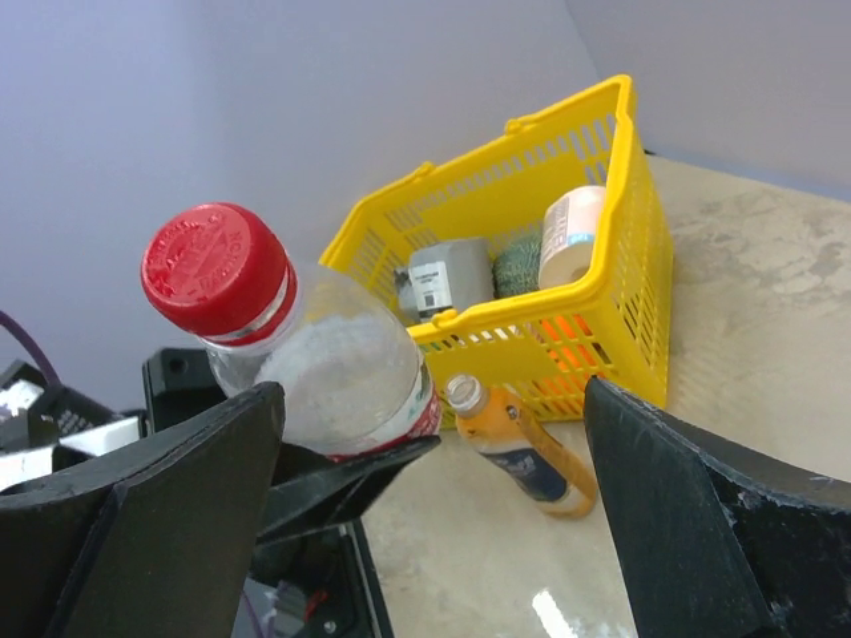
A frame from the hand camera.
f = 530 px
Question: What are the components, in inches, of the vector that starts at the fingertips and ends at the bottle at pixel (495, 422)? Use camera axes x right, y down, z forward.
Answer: (2.0, 2.5, 11.7)

